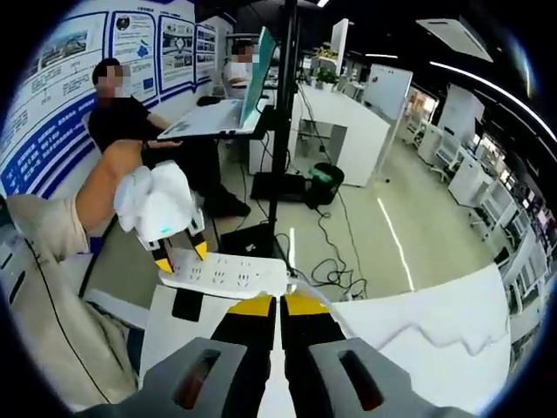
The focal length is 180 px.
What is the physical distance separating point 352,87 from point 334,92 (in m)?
2.657

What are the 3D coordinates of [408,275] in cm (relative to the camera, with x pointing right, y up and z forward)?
(103.0, -50.7, 111.5)

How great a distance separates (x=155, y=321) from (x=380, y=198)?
2009 mm

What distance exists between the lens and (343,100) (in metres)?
1.726

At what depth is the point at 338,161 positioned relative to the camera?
1.604m

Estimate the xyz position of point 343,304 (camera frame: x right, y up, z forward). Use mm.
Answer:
(112, -160, 272)

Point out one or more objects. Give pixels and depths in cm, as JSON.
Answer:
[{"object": "black bracket", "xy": [269, 120], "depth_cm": 49.9}, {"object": "power strip", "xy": [226, 274], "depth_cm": 28.5}]

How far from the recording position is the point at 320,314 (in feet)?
0.257

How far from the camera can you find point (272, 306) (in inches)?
3.58

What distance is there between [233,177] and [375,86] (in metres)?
2.040

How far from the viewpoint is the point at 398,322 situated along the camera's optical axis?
0.241 metres

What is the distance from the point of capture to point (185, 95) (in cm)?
203.1

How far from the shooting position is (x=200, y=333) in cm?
21.7

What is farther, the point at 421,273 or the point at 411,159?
the point at 411,159

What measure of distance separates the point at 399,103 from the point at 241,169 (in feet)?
5.856

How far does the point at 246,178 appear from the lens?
1.766m

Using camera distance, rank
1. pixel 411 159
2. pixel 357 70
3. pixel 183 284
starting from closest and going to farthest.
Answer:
pixel 183 284 → pixel 411 159 → pixel 357 70

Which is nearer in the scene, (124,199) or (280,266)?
(124,199)
